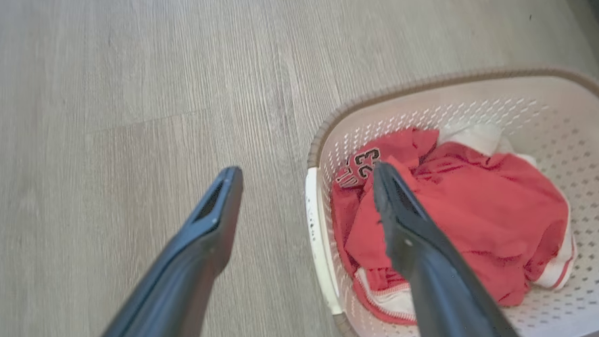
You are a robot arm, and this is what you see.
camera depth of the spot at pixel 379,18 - 483 mm
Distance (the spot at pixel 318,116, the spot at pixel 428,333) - 406 mm
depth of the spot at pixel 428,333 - 71 mm
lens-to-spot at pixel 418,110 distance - 334 mm
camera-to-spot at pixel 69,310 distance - 440 mm
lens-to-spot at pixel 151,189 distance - 462 mm
